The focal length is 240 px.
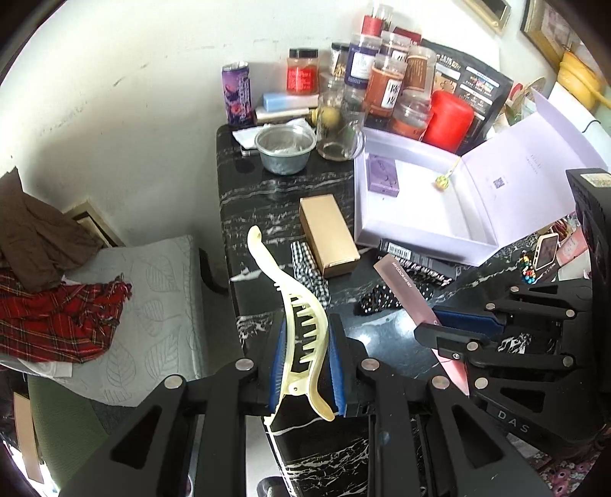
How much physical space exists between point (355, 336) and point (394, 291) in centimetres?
12.1

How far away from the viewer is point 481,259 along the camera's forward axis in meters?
0.289

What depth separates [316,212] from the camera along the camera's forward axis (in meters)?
0.285

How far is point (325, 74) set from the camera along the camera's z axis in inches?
15.51

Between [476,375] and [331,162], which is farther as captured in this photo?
[331,162]

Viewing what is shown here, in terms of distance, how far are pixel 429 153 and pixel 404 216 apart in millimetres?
171

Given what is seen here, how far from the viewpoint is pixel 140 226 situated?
2.072 ft

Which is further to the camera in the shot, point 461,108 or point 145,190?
point 145,190

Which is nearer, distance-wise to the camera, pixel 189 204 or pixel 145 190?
pixel 145 190

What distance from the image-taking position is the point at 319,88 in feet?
1.354

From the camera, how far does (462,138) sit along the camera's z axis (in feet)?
1.218

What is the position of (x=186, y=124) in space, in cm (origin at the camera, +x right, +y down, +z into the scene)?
(-27.4, -31.0, 42.7)

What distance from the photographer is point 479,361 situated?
8.9 centimetres

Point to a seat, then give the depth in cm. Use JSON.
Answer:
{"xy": [153, 291], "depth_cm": 53.5}

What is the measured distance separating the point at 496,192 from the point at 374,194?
0.220m

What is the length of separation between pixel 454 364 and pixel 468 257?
0.742ft

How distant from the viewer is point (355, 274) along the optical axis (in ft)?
0.950

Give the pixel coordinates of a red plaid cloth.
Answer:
[61,325]

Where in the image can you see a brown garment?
(34, 233)

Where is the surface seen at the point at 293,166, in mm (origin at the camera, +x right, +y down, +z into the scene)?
(-17, -144, 345)
